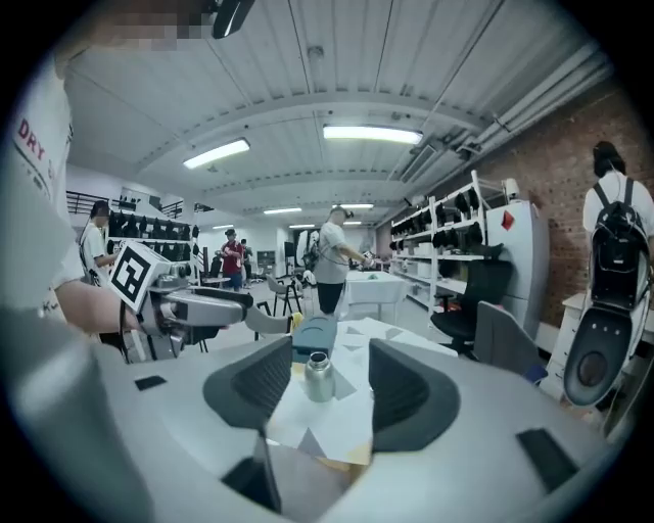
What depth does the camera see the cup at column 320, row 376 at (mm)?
About 297 mm from the camera.
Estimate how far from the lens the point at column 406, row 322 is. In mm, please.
I'd estimate 2226 mm.
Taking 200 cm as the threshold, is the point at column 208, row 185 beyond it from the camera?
yes
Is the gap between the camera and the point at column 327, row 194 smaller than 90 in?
no
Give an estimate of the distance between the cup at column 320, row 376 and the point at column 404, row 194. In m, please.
About 5.136 m.
